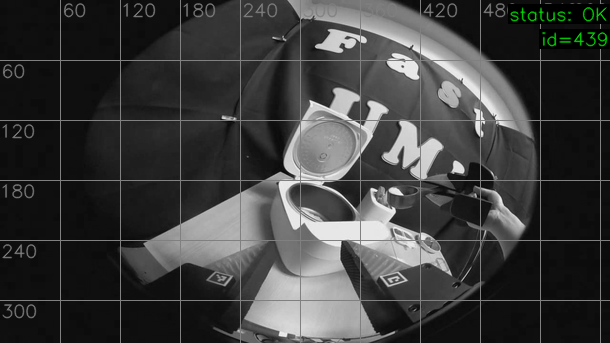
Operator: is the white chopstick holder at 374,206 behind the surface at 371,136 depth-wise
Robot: Yes.
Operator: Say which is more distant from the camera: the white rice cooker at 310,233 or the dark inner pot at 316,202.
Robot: The dark inner pot.
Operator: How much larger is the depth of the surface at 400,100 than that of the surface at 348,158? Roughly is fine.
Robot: Roughly 16cm.
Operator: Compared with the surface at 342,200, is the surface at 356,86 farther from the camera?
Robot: Yes.
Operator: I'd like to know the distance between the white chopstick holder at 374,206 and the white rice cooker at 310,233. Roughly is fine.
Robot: Roughly 39cm.
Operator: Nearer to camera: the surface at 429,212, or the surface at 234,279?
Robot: The surface at 234,279.
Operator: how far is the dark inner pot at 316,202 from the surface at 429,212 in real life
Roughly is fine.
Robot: Roughly 76cm.
